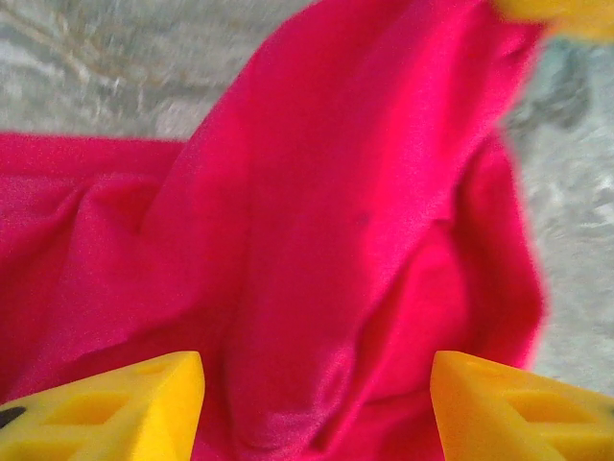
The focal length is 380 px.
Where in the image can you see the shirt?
(336, 240)

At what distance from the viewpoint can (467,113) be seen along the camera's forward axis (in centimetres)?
9.1

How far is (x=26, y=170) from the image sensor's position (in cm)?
15.4

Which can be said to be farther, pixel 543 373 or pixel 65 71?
pixel 543 373

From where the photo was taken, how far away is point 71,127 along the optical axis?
17.1 centimetres

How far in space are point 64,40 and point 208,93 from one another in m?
0.069

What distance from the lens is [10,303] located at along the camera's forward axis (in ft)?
0.445

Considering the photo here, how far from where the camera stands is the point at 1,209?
142 mm

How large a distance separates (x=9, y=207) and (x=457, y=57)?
6.46 inches

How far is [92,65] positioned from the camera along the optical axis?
0.181m

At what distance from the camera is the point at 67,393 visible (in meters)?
0.070

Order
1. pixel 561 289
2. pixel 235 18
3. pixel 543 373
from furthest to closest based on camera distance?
1. pixel 561 289
2. pixel 543 373
3. pixel 235 18

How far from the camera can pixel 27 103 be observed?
0.543ft

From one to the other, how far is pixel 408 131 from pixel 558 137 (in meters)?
0.310

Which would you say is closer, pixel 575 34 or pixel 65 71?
pixel 575 34

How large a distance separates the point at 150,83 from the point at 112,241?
0.319ft

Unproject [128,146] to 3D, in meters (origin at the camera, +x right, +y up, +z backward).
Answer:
(-0.084, 0.039, -0.172)

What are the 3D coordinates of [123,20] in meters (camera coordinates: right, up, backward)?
(-0.097, 0.109, -0.192)
